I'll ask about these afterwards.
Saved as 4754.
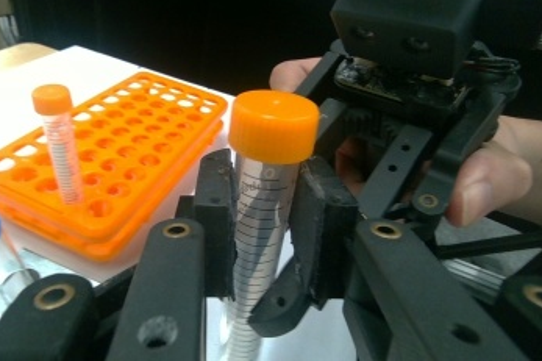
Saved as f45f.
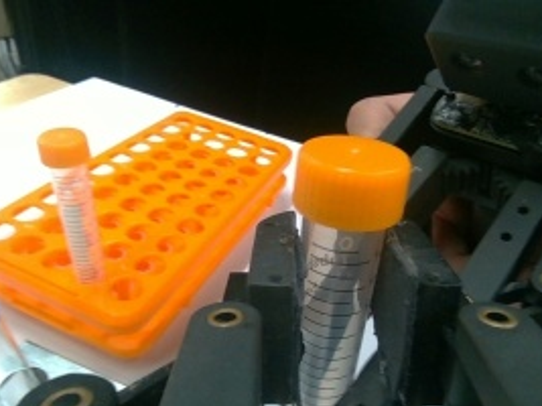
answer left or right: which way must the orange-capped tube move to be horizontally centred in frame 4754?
right
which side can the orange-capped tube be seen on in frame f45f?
left
